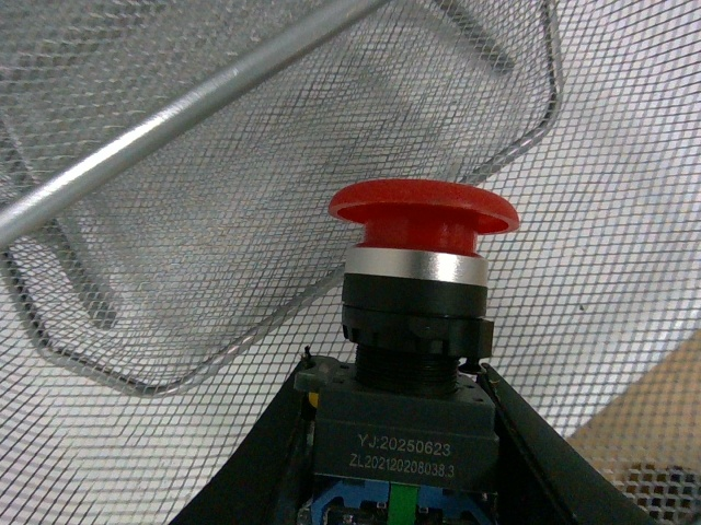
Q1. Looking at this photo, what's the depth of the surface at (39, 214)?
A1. 8.5 cm.

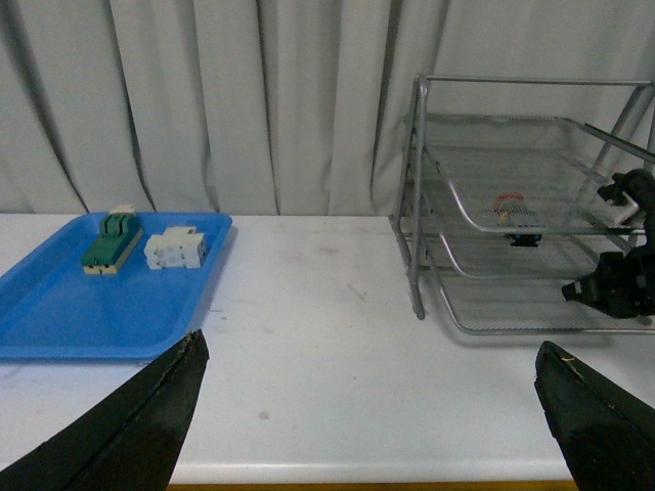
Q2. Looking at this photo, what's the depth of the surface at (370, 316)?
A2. 51.1 cm.

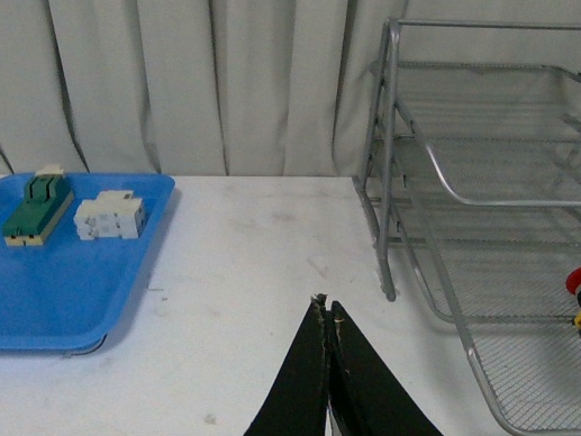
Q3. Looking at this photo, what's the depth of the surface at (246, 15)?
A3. 56.3 cm.

